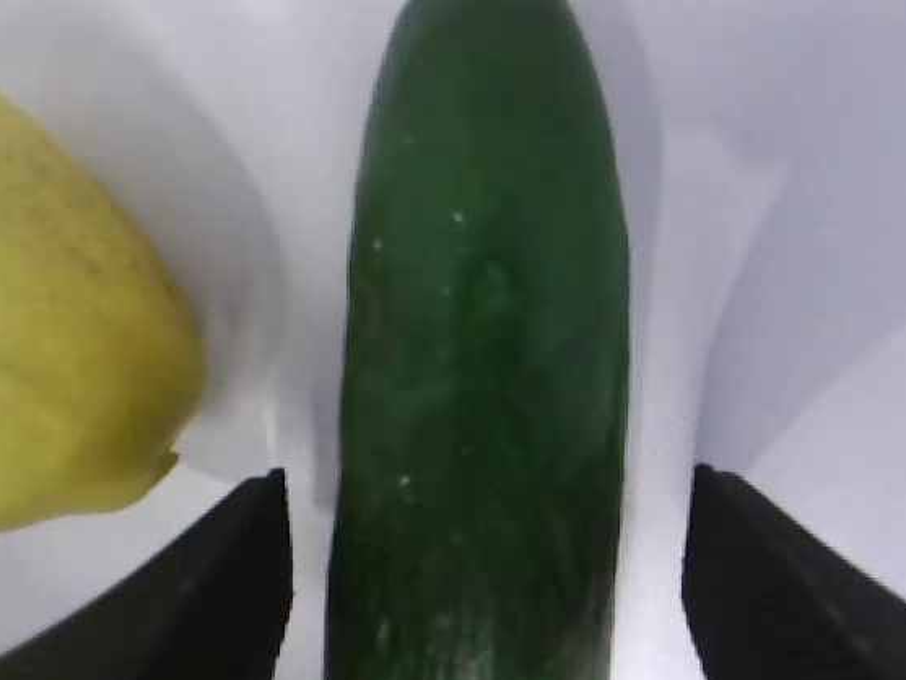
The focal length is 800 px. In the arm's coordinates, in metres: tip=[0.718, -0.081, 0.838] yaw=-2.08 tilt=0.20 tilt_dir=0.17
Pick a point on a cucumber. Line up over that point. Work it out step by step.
Cucumber: pixel (480, 409)
Going straight down, the gripper lands at: (484, 529)
Offset right in the picture ≈ 0.001 m
Offset up in the picture ≈ 0.025 m
Picture right, in the arm's axes = (cos(yaw), sin(yaw)) = (cos(-2.08), sin(-2.08)) = (-0.487, -0.873)
Picture up, in the arm's axes = (-sin(yaw), cos(yaw)) = (0.873, -0.487)
Move = offset right × picture right + offset up × picture up = 0.001 × (-0.487, -0.873) + 0.025 × (0.873, -0.487) = (0.021, -0.013) m
New position = tip + move = (0.718, -0.081) + (0.021, -0.013) = (0.739, -0.094) m
Distance to move = √(0.021² + (-0.013)²) = 0.025 m
Lined up already (within 0.02 m)? 0.025 ≥ 0.02, so no
